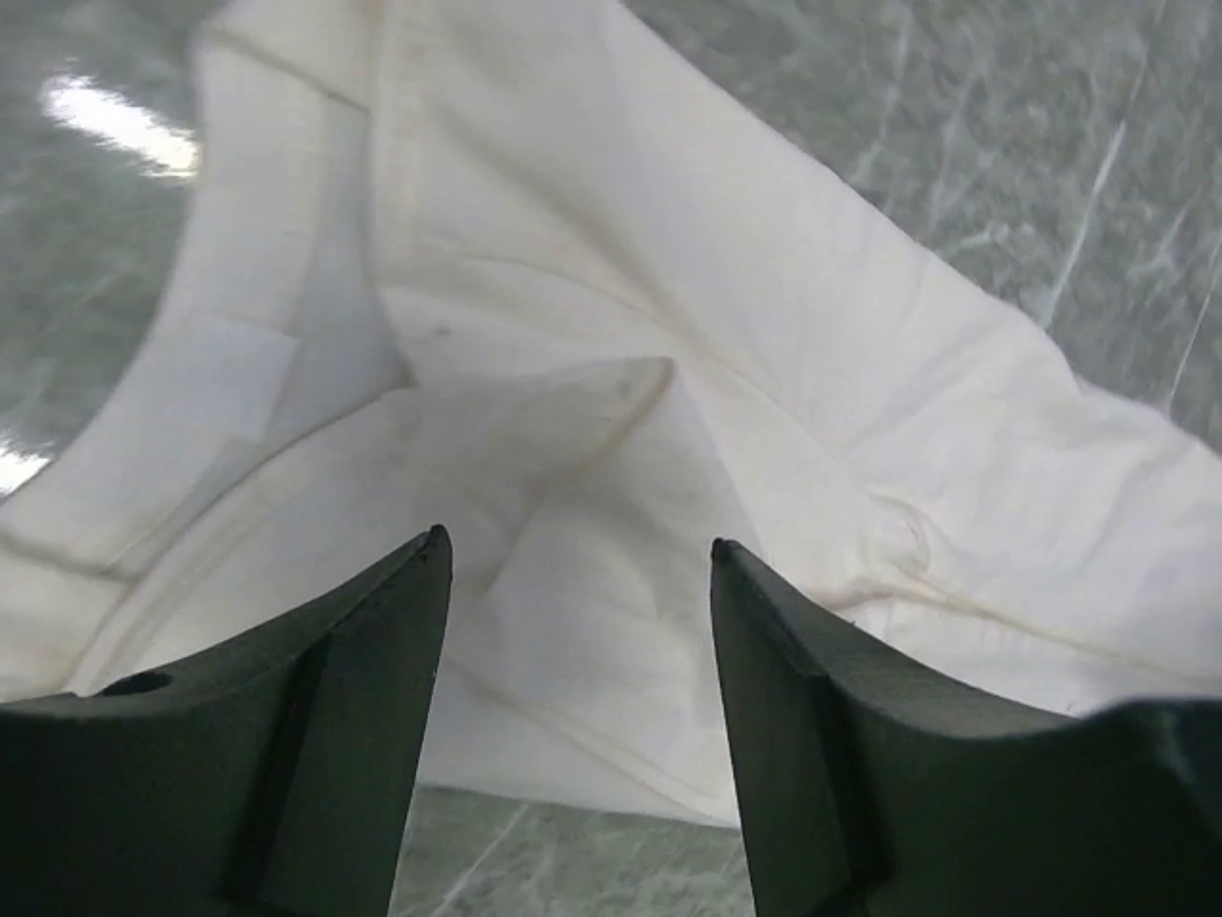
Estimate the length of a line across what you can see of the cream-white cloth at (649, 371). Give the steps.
Real span ~ 25.4 cm
Opposite edges: (576, 802), (700, 77)
Span in the image = sqrt((700 - 576)**2 + (802 - 77)**2) = 736 px
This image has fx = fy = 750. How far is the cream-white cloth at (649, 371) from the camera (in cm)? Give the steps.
Depth = focal length * real span / span in the image = 750 * 25.4 / 736 = 25.9 cm
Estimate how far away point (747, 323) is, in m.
0.26
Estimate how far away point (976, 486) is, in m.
0.32
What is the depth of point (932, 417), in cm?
30.0
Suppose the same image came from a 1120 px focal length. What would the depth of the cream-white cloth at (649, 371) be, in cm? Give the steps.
Depth = focal length * real span / span in the image = 1120 * 25.4 / 736 = 38.7 cm
